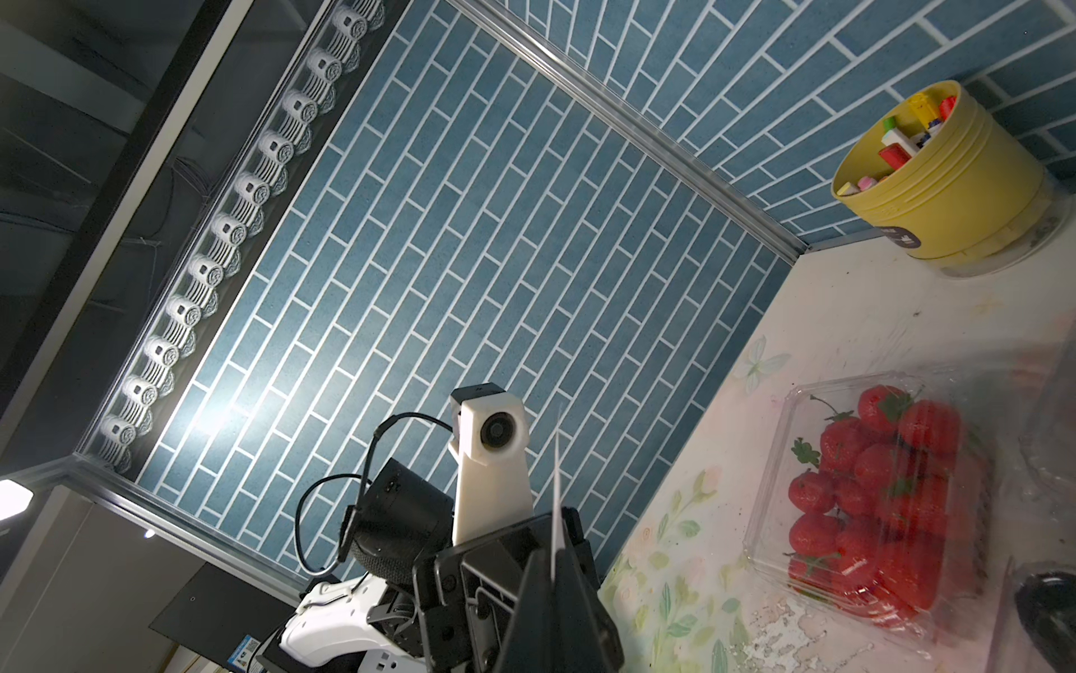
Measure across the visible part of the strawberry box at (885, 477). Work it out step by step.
Actual size ≈ 20.0 cm
Edge pixels: (849, 617), (913, 374)
Apparent size = sqrt((913 - 849)^2 + (617 - 374)^2) = 251 px
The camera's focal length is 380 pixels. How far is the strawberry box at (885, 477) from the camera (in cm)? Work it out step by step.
Depth = focal length * actual size / apparent size = 380 * 20.0 / 251 = 30.3 cm
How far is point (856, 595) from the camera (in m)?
0.294
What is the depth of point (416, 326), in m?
0.714
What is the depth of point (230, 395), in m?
0.698
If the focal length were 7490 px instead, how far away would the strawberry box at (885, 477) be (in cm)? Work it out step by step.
Depth = focal length * actual size / apparent size = 7490 * 20.0 / 251 = 596.8 cm
